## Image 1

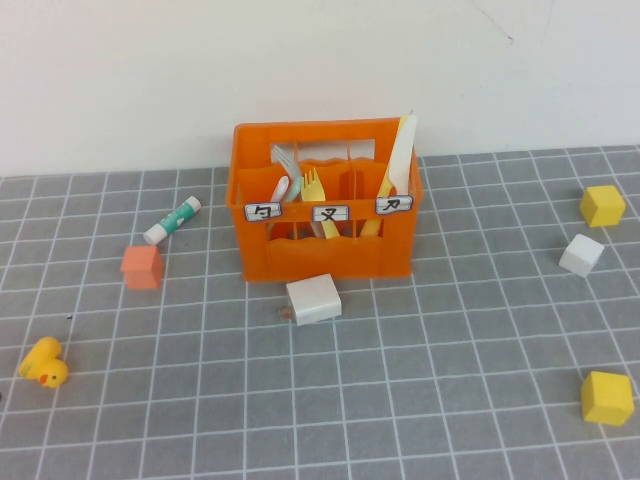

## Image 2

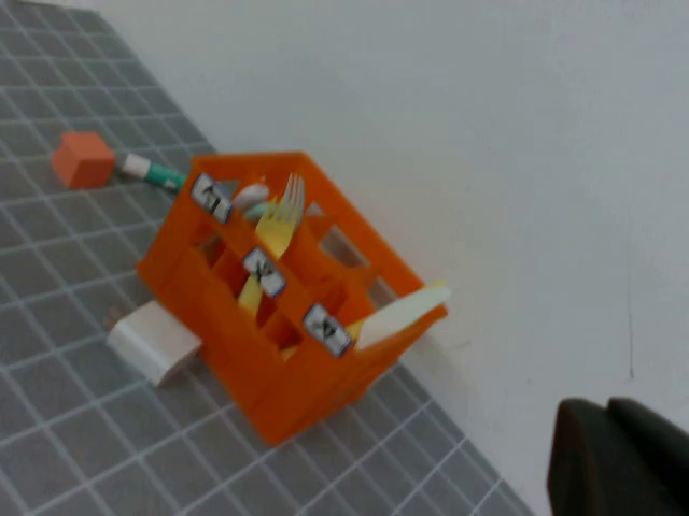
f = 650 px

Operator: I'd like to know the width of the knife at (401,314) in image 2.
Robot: 0.020m.
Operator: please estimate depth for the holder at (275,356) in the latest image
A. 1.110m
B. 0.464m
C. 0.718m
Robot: B. 0.464m
